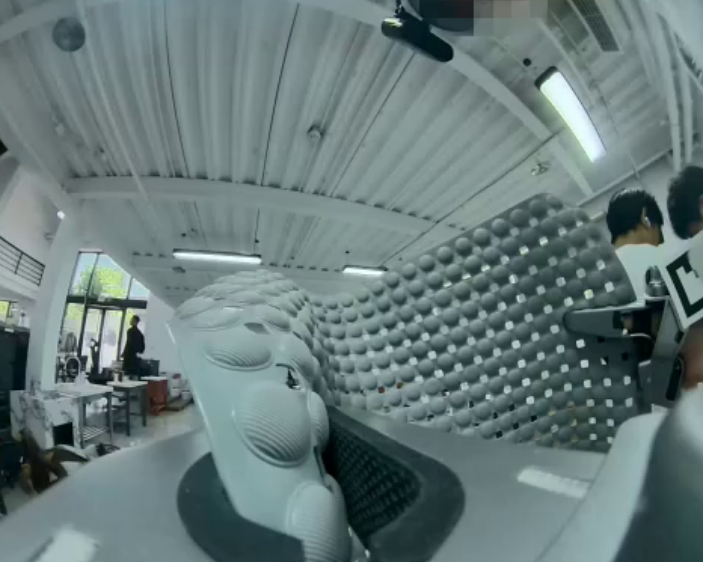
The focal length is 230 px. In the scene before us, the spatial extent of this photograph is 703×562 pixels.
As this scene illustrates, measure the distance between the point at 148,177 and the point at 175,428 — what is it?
12.149 feet

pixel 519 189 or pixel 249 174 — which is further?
pixel 519 189

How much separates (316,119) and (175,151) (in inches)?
46.07

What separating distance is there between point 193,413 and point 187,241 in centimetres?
360.7

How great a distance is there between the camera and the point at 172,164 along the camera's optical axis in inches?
59.13

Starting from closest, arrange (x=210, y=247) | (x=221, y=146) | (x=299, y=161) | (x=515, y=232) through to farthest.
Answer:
(x=515, y=232) → (x=221, y=146) → (x=299, y=161) → (x=210, y=247)

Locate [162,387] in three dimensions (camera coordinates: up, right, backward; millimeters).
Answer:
(-2157, -3753, -3335)

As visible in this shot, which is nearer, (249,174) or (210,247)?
(249,174)

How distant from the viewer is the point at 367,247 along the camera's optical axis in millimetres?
3427

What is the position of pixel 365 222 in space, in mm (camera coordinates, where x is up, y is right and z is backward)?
(637, 161, -2450)

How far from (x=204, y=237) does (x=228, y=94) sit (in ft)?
6.481

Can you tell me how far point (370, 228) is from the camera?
2.932m

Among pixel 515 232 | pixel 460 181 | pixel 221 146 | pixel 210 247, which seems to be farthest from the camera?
pixel 210 247

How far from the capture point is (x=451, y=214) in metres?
2.763

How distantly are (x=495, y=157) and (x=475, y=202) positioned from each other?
27.43 inches

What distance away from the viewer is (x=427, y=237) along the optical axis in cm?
288.5

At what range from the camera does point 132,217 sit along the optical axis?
1.877m

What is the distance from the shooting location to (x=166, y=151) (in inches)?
53.74

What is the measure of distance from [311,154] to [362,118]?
512mm

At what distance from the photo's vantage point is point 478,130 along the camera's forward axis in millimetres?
1633

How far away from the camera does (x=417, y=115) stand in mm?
1514

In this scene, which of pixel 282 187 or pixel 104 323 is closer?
pixel 282 187

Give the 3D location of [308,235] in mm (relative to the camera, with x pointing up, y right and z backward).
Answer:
(605, -559, -2941)
